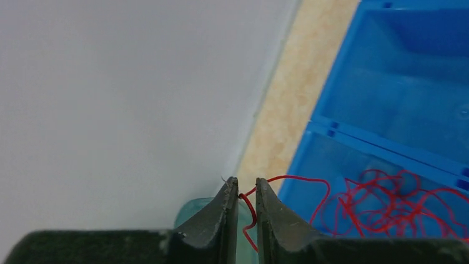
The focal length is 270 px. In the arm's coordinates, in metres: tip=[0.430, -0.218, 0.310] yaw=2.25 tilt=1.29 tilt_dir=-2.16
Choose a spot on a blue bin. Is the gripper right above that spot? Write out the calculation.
Blue bin: at (414, 94)
Going straight down, the gripper lands at: (412, 210)
Error right in the picture: about 0.027 m
Error up in the picture: about 0.151 m
Picture right, in the arm's axes = (cos(yaw), sin(yaw)) = (cos(2.25), sin(2.25)) = (-0.628, 0.778)
Picture up, in the arm's axes = (-sin(yaw), cos(yaw)) = (-0.778, -0.628)
Move = error right * picture right + error up * picture up = 0.027 * (-0.628, 0.778) + 0.151 * (-0.778, -0.628) = (-0.134, -0.074) m
Goal = tip + move = (0.430, -0.218) + (-0.134, -0.074) = (0.296, -0.292) m
Length of the move = sqrt((-0.134)^2 + (-0.074)^2) = 0.153 m
Lined up (within 0.02 m)? 0.153 >= 0.02, so no
